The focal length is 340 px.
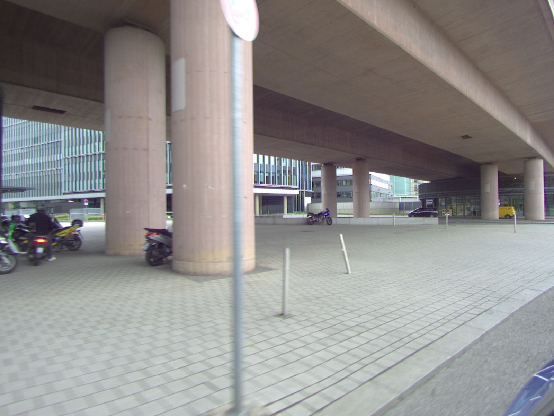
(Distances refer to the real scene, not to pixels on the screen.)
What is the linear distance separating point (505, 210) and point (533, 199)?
14.6 m

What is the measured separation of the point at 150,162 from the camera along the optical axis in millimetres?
11256

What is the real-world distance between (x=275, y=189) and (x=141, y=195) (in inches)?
2491

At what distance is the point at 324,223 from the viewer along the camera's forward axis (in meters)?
25.7

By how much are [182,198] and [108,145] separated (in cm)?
510

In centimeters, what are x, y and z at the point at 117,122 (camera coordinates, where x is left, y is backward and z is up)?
(516, -1094, 266)

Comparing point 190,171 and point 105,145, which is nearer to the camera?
point 190,171

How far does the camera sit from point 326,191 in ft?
147

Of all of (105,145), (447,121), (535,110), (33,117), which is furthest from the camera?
(535,110)

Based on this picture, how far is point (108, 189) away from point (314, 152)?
29792 millimetres

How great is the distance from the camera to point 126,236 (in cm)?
1090

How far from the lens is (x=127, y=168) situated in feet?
35.8

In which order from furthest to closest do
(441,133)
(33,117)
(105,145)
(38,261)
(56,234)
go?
(441,133), (33,117), (56,234), (105,145), (38,261)

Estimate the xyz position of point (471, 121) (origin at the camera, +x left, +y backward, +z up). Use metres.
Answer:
(-14.74, -26.42, 6.31)

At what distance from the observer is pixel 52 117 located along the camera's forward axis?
73.5 ft

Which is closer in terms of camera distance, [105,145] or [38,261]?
[38,261]

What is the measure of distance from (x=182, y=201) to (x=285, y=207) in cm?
7011

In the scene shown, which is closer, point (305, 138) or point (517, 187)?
point (305, 138)

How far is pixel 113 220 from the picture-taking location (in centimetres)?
1094

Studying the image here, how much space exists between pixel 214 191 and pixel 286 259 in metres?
3.16

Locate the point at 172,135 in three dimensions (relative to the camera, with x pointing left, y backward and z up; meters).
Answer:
(2.46, -7.97, 1.63)

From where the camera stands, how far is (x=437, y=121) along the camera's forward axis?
1020 inches

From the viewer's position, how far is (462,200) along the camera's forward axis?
80738 millimetres
